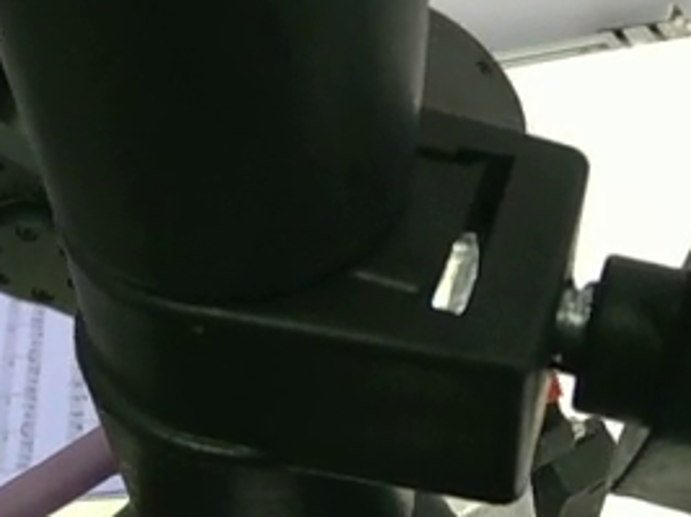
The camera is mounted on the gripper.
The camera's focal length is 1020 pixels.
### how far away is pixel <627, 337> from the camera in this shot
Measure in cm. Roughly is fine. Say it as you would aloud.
eight centimetres

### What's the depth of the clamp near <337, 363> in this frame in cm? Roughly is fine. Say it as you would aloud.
seven centimetres

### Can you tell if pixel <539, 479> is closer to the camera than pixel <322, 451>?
no

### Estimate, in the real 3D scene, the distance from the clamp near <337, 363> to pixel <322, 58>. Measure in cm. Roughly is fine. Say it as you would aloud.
two centimetres

